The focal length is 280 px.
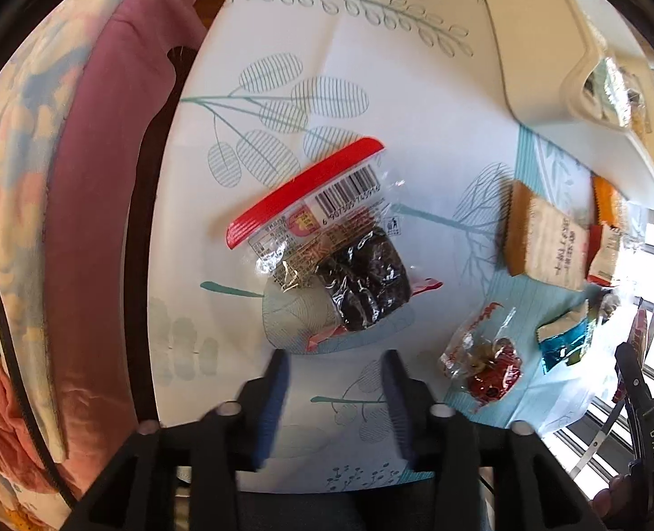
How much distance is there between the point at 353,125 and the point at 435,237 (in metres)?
0.101

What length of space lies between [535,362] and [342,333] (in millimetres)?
263

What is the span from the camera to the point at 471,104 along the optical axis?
0.180 m

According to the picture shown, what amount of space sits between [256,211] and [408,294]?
0.111 m

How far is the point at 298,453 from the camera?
22.1 centimetres

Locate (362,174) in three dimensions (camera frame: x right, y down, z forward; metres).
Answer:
(0.023, -0.061, 0.178)

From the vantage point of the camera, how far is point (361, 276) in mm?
169

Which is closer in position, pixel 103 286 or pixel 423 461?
pixel 423 461

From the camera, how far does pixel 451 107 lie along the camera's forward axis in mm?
178

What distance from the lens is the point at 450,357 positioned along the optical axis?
0.210 m

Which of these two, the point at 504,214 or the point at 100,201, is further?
the point at 100,201

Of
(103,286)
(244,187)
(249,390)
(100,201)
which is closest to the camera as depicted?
(249,390)

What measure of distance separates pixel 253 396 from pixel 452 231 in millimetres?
183

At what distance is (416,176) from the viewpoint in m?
0.185

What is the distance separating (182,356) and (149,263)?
0.074 meters

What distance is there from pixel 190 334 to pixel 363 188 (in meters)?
0.160

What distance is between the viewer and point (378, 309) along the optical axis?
172 mm

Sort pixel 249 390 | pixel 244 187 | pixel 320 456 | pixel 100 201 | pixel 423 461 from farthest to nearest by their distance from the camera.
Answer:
1. pixel 100 201
2. pixel 320 456
3. pixel 244 187
4. pixel 249 390
5. pixel 423 461

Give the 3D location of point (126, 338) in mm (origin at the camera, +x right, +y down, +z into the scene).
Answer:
(-164, 56, 177)

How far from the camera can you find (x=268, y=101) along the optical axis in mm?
158

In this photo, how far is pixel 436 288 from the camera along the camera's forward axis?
20.7 cm

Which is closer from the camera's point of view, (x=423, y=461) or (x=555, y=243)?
(x=423, y=461)

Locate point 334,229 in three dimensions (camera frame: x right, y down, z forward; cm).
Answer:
(0.5, -2.4, 18.3)
